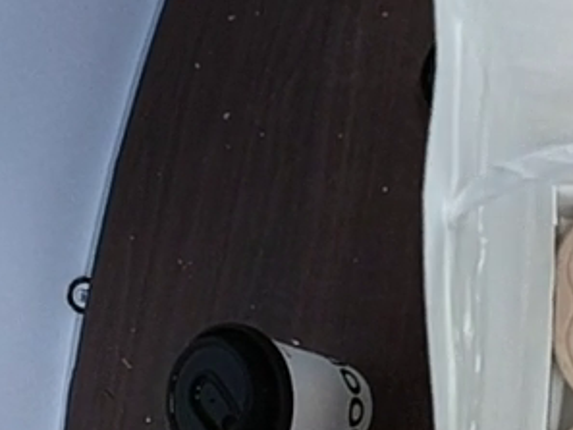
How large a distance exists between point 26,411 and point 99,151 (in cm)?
29.2

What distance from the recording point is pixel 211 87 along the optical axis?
0.62m

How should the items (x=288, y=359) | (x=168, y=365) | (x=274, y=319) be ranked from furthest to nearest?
(x=168, y=365), (x=274, y=319), (x=288, y=359)

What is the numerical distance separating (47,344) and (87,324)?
0.06 m

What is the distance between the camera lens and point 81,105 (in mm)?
693

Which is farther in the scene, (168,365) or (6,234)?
(6,234)

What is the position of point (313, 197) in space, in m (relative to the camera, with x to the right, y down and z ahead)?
(0.021, -0.013, 0.498)

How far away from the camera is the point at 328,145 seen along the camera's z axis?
1.646 feet

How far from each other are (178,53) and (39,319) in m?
0.32

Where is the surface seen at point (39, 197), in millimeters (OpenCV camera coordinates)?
(-262, -17, 658)

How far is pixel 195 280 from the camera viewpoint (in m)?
0.56

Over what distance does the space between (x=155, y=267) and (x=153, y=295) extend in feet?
0.09

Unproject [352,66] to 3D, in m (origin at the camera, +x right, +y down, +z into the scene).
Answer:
(0.051, -0.119, 0.510)

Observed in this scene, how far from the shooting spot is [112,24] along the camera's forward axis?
716 mm

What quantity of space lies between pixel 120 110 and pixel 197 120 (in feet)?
0.52

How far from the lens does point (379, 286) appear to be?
1.444ft

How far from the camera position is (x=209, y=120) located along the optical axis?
1.983 ft

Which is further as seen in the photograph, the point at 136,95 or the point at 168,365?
the point at 136,95

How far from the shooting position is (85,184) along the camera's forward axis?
0.70 meters

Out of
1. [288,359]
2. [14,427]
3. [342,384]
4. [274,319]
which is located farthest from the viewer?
[14,427]

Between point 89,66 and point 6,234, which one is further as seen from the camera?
point 89,66

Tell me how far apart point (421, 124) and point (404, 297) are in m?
0.12

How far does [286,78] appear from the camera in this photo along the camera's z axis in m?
0.55
